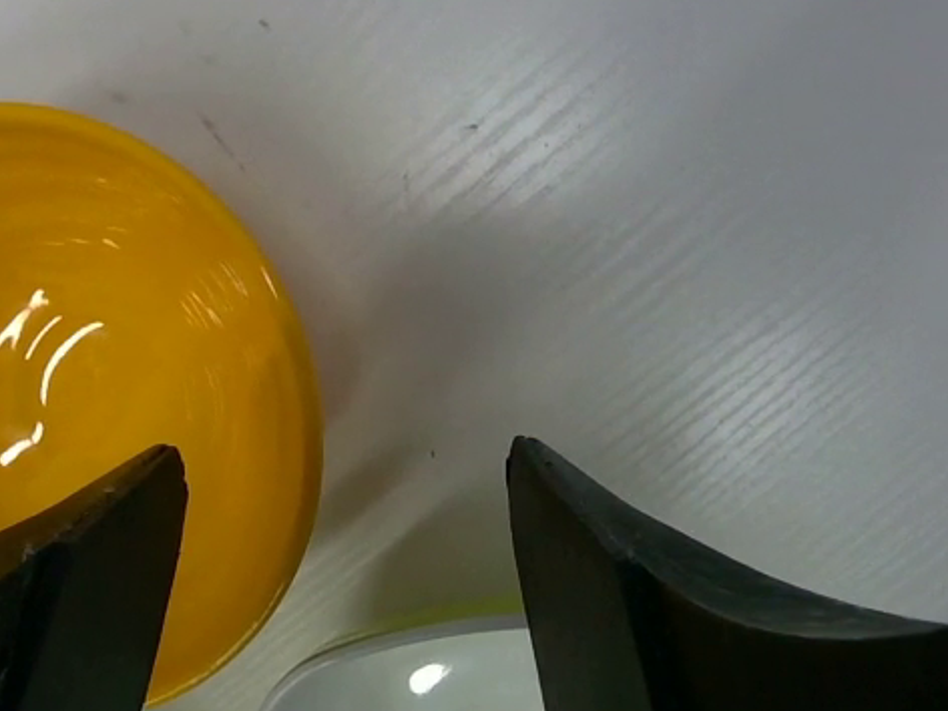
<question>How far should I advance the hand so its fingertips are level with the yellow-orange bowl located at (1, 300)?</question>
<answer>About 1.9 inches.</answer>
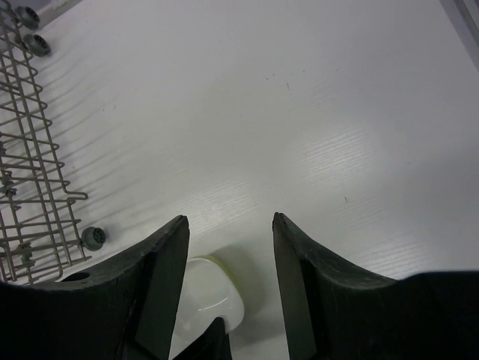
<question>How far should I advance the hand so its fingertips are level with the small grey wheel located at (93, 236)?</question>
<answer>About 5.1 inches.</answer>
